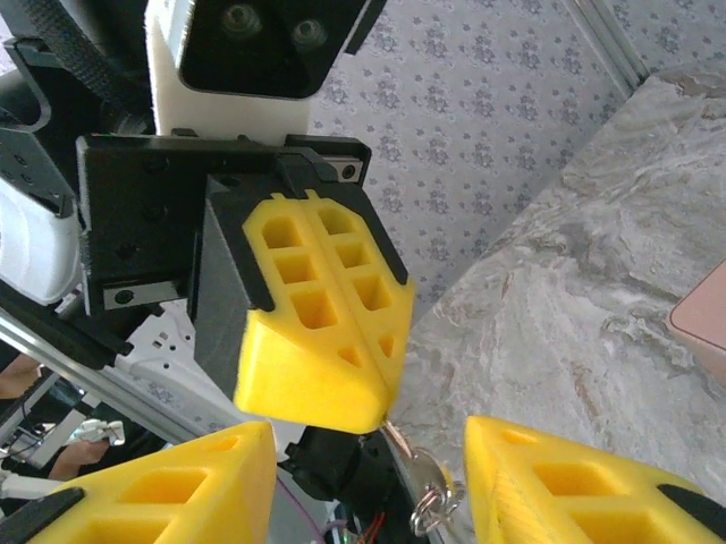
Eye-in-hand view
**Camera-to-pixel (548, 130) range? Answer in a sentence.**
Pixel (548, 130) sits 80.8 cm from the camera.

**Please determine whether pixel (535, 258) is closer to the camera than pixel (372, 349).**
No

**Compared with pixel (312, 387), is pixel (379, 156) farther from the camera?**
Yes

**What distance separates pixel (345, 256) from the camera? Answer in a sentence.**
From the lens, pixel (345, 256) is about 12.8 cm away.

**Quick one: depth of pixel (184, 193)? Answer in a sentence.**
The z-distance from the camera to pixel (184, 193) is 12.9 cm.

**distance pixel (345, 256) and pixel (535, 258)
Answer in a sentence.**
distance from pixel (345, 256) to pixel (535, 258) is roughly 56.3 cm

